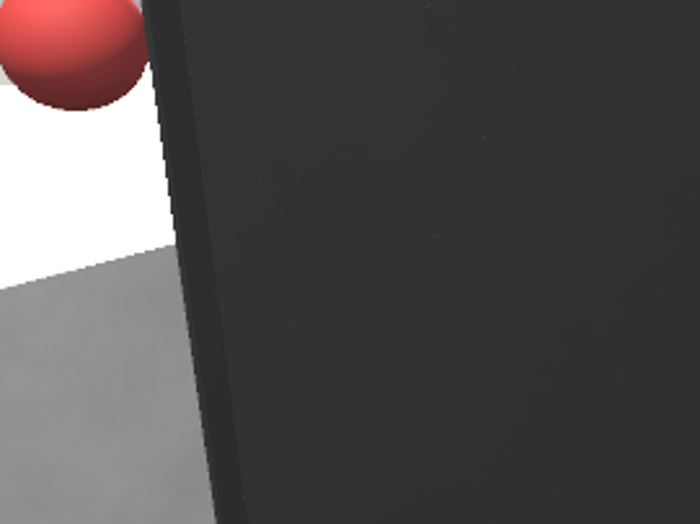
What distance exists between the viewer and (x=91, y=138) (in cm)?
63.3

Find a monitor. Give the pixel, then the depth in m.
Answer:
[698, 246], 0.494 m

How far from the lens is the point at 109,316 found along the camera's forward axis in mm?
508

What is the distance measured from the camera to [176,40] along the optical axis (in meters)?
0.382

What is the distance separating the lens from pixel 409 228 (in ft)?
1.431

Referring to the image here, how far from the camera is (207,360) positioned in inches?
16.71

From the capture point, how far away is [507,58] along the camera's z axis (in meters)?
0.427

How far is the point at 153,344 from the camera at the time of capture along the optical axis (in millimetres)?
522
